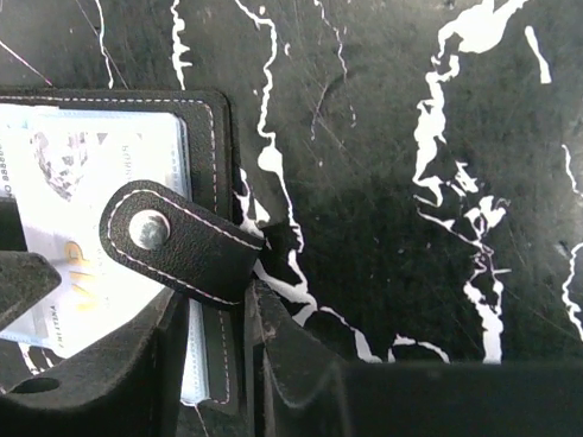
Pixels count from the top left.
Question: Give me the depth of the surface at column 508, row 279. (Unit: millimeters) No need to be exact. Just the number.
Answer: 122

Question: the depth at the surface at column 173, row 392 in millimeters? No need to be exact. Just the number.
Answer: 128

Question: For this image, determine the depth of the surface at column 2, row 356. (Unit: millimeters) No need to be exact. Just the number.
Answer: 222

